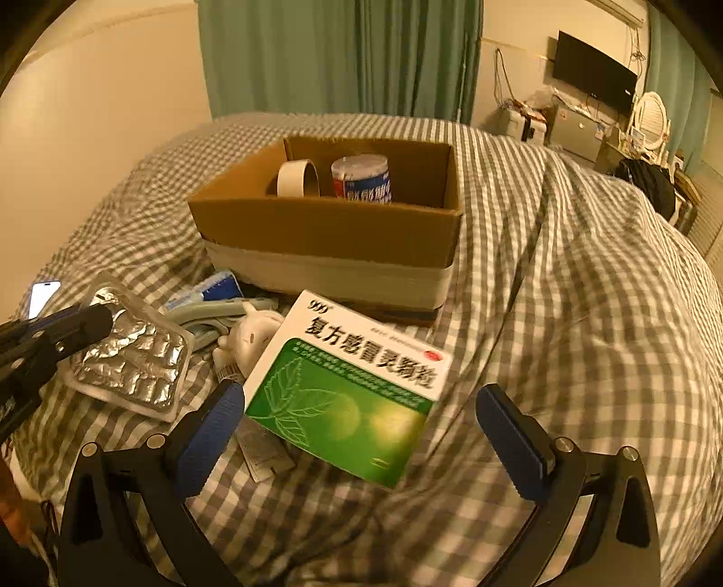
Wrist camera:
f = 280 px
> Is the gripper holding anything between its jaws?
No, its jaws are open and empty.
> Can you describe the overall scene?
A gripper with open jaws is over a bed with checkered bedding, where an open cardboard box sits among a medicine box, a blister pack and other small items. Behind the bed are green curtains, and a dark screen is mounted on the wall at the upper right, with a white fan below it.
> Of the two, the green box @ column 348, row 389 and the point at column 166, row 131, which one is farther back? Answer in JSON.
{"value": "point at column 166, row 131"}
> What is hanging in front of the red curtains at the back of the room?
The curtains at the back are green, not red, and nothing is clearly seen hanging in front of them.
